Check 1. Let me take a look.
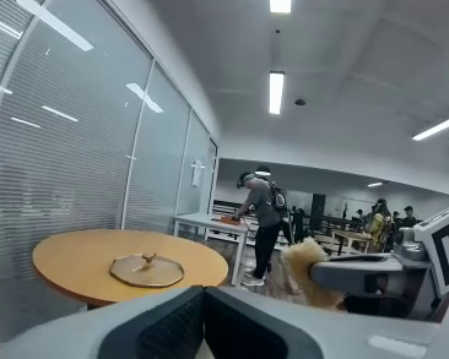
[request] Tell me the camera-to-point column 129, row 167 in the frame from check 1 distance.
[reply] 1537 mm
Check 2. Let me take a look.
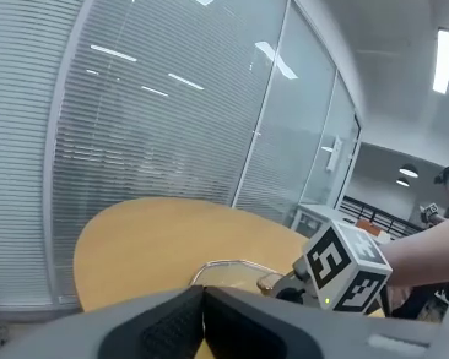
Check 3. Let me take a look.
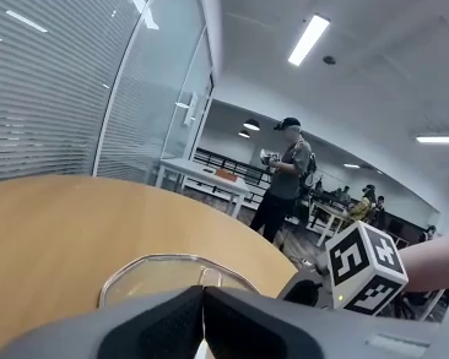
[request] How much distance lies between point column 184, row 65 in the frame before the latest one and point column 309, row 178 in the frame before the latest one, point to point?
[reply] 1838 mm
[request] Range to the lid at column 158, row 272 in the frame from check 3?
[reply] 318 mm
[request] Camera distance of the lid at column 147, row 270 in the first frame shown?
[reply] 657 mm
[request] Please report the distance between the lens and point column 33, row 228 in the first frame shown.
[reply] 707 mm
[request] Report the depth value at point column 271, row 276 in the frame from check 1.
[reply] 2817 mm
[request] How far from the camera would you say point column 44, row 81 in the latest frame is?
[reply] 451 mm
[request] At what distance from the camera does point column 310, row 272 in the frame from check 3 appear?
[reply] 254 mm
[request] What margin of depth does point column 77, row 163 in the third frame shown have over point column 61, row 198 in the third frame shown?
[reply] 334 mm
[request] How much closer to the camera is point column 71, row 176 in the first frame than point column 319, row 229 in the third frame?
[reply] 3449 mm
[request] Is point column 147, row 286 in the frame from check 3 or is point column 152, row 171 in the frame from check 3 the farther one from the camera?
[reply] point column 152, row 171 in the frame from check 3
